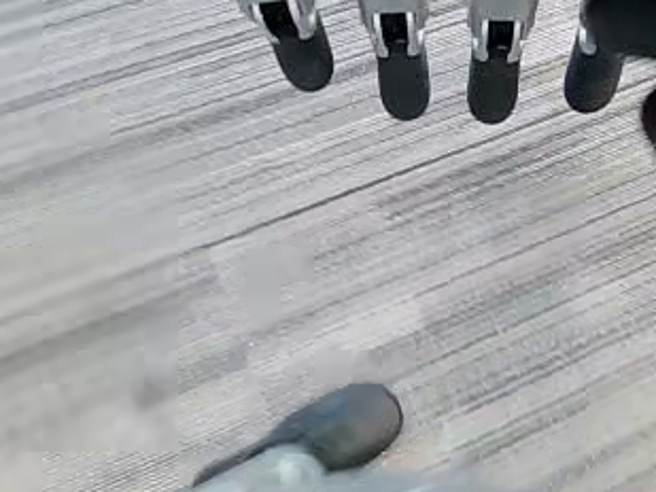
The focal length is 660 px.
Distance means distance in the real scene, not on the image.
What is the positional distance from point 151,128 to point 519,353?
36.2 centimetres

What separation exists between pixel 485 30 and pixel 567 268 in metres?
0.434

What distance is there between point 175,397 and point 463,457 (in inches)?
9.08

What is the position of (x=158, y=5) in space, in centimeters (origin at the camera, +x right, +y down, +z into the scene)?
(-14.7, -21.5, 61.4)

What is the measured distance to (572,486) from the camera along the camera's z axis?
1.724ft

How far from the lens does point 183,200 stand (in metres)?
0.585

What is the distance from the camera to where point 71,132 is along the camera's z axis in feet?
1.967

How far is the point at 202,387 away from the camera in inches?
22.19

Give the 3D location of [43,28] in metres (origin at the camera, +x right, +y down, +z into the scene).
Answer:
(-0.238, -0.189, 0.617)

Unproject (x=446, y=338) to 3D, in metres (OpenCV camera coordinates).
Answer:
(0.098, 0.077, 0.550)

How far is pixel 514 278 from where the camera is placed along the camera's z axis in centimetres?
54.9

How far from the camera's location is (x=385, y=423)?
0.525m

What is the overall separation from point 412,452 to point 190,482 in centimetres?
16.8

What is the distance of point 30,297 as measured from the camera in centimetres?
58.3

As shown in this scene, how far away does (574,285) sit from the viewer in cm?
54.6

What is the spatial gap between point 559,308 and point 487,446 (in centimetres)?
12.6

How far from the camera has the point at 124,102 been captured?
60.1cm

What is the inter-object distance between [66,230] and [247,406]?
0.203 metres
